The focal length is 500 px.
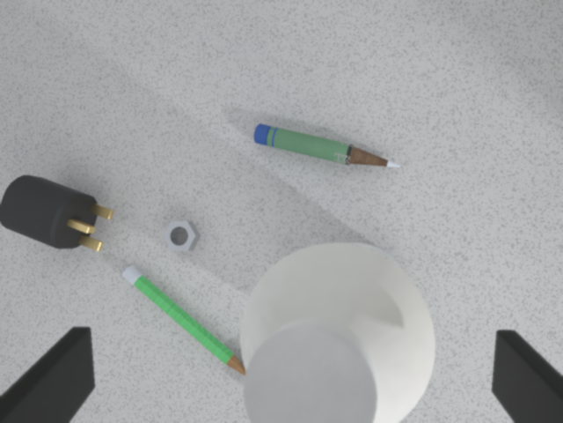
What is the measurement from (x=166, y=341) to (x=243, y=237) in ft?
0.281

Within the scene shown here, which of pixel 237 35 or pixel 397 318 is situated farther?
pixel 237 35

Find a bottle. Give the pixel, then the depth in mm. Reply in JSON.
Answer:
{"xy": [328, 352], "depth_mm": 112}

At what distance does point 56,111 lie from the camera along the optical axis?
1.173 feet

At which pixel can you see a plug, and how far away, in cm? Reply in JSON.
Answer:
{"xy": [51, 213], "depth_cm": 30.4}

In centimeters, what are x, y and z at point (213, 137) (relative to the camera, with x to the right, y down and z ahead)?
(-4.5, -4.9, 33.4)

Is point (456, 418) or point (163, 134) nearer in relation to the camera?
point (456, 418)

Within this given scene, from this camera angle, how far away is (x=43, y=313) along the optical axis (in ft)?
1.149

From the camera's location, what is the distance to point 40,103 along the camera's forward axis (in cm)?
36.0

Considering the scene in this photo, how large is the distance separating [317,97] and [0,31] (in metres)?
0.242

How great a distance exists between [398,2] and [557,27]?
9.3 centimetres

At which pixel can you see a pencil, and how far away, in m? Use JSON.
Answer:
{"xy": [183, 319], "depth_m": 0.321}

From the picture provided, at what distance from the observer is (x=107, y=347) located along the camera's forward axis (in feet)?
1.113

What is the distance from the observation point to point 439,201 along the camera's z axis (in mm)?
303

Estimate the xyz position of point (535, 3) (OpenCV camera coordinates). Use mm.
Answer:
(151, -123, 299)

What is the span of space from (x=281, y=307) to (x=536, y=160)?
216 mm

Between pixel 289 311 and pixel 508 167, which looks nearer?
pixel 289 311

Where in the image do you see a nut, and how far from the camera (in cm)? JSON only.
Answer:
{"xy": [172, 235], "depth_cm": 32.9}

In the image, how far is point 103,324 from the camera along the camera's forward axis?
0.341 meters

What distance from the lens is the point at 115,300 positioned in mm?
340

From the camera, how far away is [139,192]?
34.1 cm

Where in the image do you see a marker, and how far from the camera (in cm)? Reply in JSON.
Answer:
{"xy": [317, 146], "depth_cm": 30.7}
